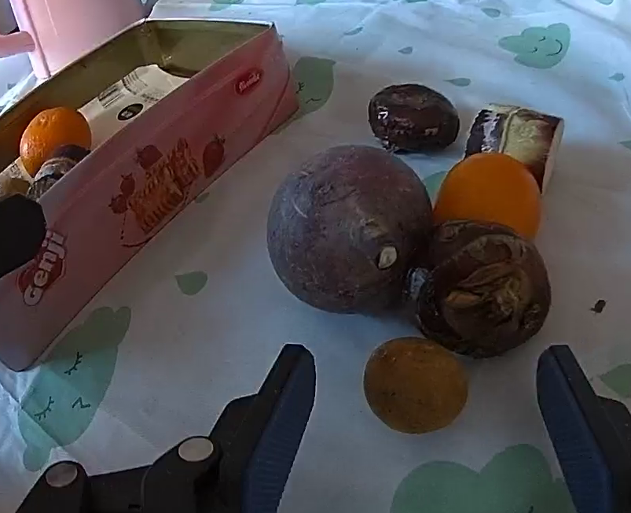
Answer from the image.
Find the depth of the point at (201, 206). [mm] Just the number. -> 213
Between the point at (456, 418) and the point at (614, 112), which is at greater depth? -> point at (614, 112)
The point at (76, 327) is how far from the point at (133, 133)? [mm] Just the number. -> 81
What is the distance between the camera and the point at (133, 133)? [mm] Just the number. -> 183
What's the camera's distance to the point at (76, 327)? [mm] Just the number. -> 180
How far back from the lens is the point at (312, 325)? [mm] Just the number. -> 156
